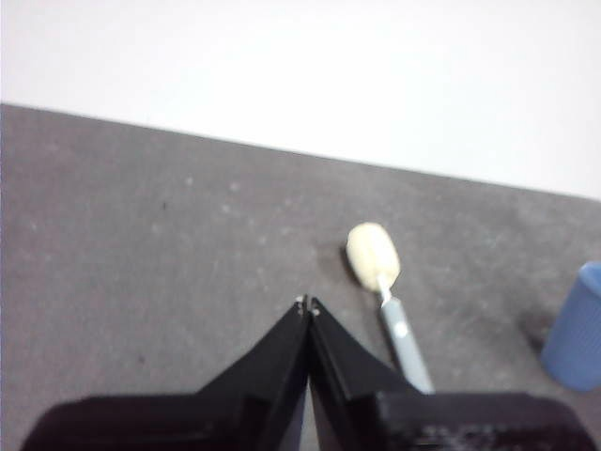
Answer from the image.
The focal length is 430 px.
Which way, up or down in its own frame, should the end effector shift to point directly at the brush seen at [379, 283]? Down.
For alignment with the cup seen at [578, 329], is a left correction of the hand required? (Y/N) N.
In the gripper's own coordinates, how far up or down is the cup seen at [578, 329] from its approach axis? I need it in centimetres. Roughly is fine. 17 cm down.
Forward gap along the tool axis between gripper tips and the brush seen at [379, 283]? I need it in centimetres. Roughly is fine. 31 cm.
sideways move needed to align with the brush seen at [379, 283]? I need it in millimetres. 78 mm right.
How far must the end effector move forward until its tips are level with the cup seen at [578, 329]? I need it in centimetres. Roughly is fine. 25 cm.
